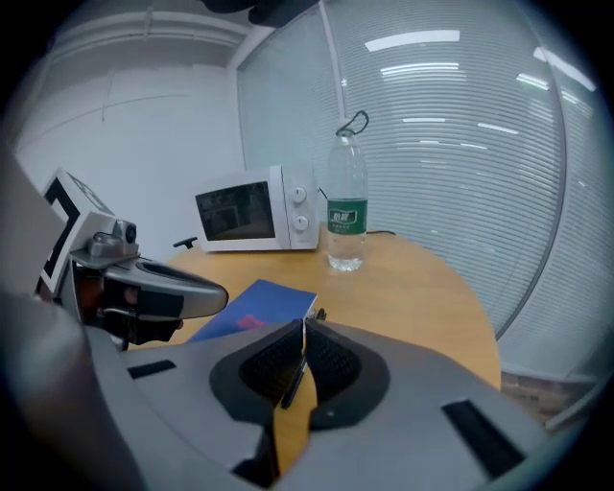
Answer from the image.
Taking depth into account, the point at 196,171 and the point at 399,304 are 1630 mm apart.
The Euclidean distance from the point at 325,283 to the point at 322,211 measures 656 mm.
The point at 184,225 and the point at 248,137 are 1006 mm apart.
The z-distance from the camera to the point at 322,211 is 887 mm.
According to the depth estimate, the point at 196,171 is 1038 mm from the camera.
